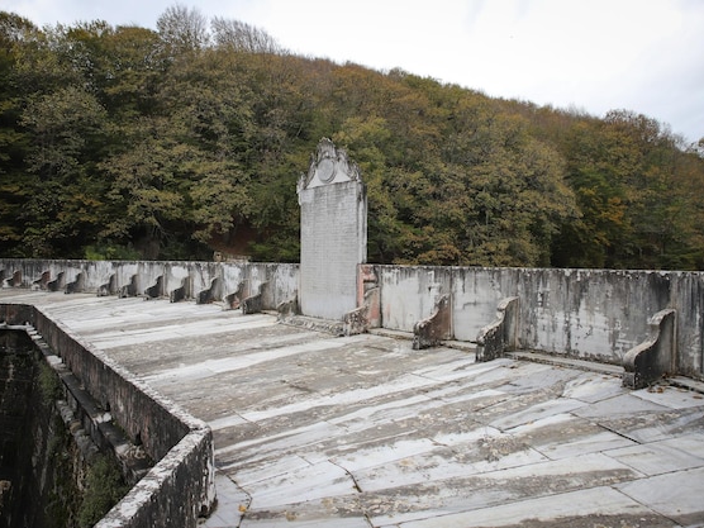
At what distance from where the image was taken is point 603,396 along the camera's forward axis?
4830mm

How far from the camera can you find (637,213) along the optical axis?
32902 mm

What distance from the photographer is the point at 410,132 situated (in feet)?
91.6

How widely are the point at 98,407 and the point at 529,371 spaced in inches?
188

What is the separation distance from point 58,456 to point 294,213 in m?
20.2

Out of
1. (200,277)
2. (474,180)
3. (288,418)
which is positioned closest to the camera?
(288,418)

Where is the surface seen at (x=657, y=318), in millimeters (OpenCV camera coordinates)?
(3054, 544, 5119)

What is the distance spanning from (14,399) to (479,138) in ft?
78.5

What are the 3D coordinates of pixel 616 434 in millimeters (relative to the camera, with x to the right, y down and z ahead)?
(2031, 1316, 3936)

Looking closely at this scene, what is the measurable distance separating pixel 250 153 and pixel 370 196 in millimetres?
8594

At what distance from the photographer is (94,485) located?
424 cm

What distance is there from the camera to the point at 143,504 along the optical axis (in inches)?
80.2

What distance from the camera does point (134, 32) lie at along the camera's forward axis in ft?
102

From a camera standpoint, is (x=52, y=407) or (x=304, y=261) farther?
(x=304, y=261)

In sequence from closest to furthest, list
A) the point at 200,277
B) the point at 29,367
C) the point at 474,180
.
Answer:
the point at 29,367 < the point at 200,277 < the point at 474,180

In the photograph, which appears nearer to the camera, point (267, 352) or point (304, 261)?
point (267, 352)

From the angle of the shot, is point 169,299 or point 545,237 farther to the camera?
point 545,237

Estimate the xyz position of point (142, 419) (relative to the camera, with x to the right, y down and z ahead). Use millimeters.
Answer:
(-1599, 1187, 3795)

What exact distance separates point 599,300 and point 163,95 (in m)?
27.5

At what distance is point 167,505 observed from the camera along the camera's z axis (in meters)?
2.27

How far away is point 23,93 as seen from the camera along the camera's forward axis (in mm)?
27282

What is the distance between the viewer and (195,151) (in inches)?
1043

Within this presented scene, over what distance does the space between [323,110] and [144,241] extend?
42.0 ft
